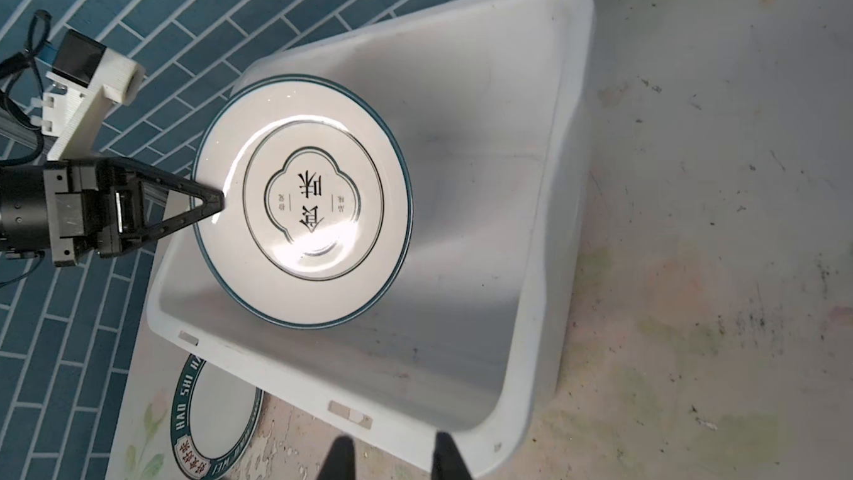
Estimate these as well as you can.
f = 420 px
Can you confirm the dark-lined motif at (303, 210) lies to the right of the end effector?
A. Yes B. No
B.
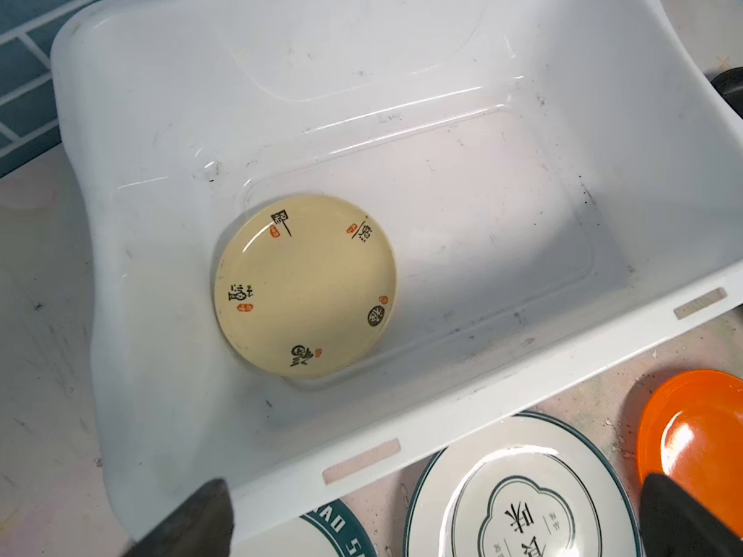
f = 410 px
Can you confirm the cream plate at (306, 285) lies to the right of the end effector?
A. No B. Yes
A.
